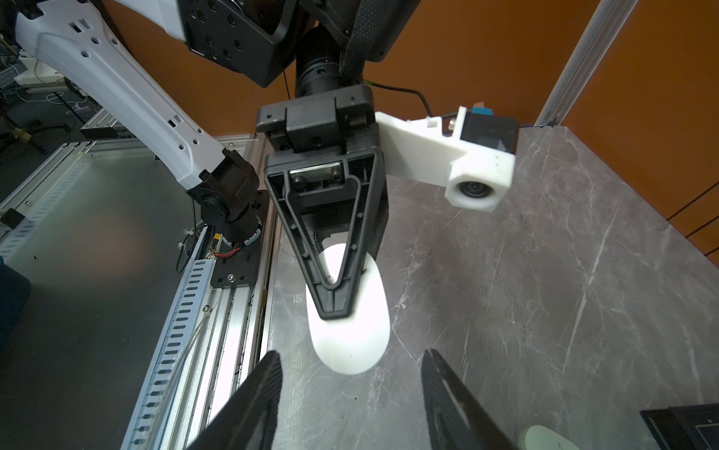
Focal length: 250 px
Tell me how far into the scene the surface at (409,284) sits, measured from the camera. Measure in centimetres. Digits only. -> 39.6
Determine whether the surface at (601,135) is positioned at a distance of less than 100 cm from the camera. -> yes
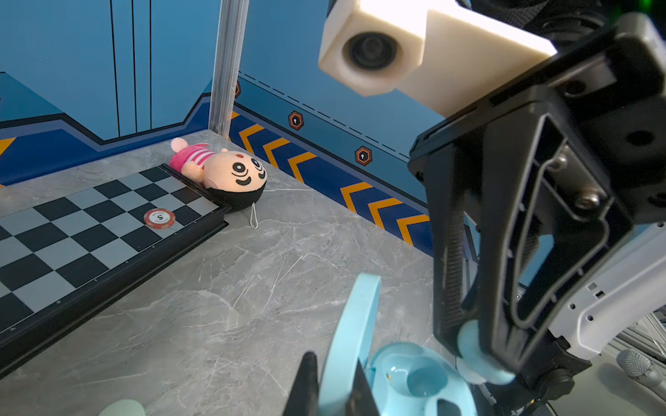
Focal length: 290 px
Tell me how far into the scene the surface at (250,114) sits, measured from the camera. Measure in centimetres. Digits only. -> 77.7
Determine whether the surface at (206,339) is positioned at a distance of less than 20 cm from the camera. -> no
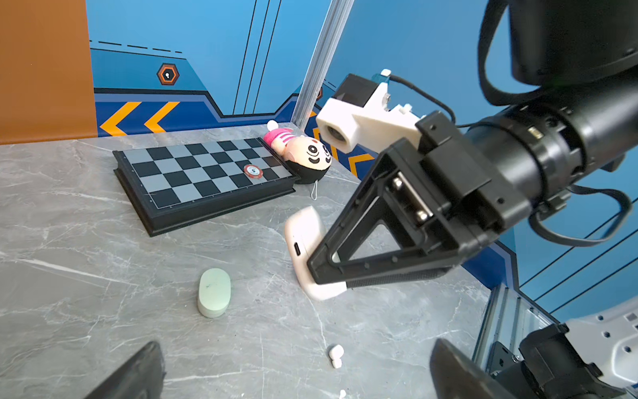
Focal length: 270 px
Tell me how far into the scene the surface at (165,205) sits, measured from the camera. Measure in centimetres. Digits only. -> 39.2
Determine whether the surface at (83,262) is positioned at a distance of less than 52 cm from the camera. -> yes
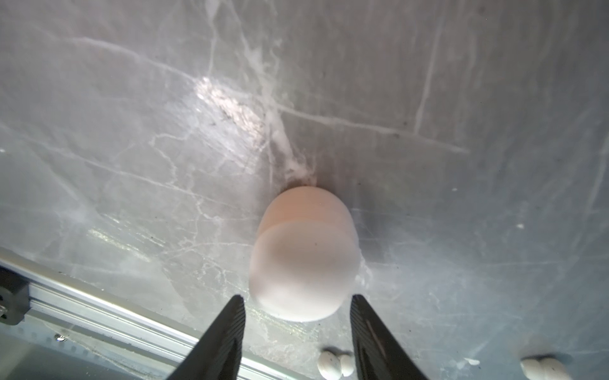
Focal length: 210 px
Tell me how far into the scene the surface at (236,262) sits, measured from the camera. Measure in centimetres. Digits only. -> 12.0
Determine whether the surface at (100,122) is positioned at a distance of less than 4 cm from the camera. -> no
